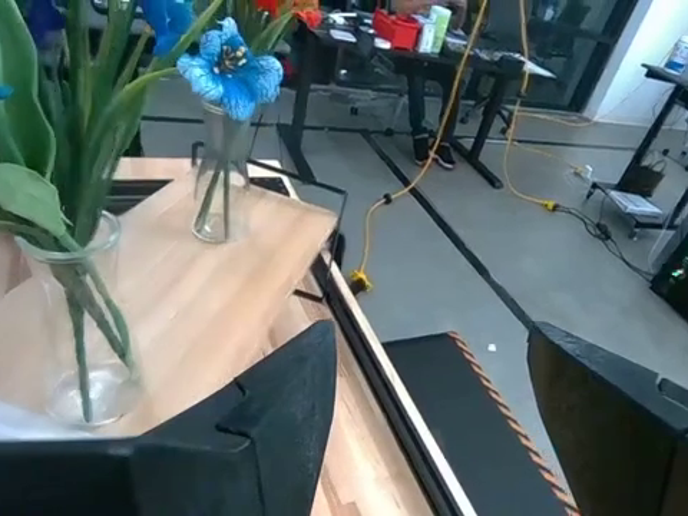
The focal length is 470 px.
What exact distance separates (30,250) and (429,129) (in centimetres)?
336.6

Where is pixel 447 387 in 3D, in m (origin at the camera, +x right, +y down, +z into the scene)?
(0.377, 0.467, 1.646)

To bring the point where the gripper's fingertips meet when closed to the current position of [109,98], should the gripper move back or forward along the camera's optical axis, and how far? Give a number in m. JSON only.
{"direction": "forward", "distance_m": 0.116}

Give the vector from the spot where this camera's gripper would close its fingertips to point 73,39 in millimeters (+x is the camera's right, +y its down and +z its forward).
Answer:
(-133, -108, 96)

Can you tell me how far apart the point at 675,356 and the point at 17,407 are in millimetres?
2512

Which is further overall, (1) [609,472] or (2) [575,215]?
(2) [575,215]

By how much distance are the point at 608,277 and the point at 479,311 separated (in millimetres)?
999

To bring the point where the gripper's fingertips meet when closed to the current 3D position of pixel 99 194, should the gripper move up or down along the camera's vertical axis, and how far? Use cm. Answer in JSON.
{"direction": "up", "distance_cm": 5.1}

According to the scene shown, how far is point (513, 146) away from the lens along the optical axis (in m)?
3.87

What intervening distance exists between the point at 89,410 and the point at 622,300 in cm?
262.1

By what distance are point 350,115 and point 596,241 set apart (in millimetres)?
2068

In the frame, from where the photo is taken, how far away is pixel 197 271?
1.495 ft

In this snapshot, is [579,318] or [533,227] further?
[533,227]

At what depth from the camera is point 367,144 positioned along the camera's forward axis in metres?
3.36

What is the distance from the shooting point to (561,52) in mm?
4337

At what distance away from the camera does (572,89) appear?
456.9cm

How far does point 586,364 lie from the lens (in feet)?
0.25

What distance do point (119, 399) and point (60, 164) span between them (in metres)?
0.18

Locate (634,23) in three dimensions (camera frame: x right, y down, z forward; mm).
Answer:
(2777, -2252, 4146)

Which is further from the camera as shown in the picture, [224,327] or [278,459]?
[224,327]

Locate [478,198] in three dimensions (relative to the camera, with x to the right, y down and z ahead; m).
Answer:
(0.884, -0.391, 2.985)

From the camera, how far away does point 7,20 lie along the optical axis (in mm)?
163

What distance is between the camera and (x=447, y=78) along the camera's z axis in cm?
312.5

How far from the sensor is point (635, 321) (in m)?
2.21

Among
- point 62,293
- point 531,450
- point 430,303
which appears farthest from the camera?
point 430,303

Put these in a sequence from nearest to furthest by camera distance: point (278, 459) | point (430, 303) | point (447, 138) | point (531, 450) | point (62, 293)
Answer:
point (278, 459)
point (62, 293)
point (531, 450)
point (430, 303)
point (447, 138)

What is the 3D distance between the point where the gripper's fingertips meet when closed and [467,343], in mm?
1884
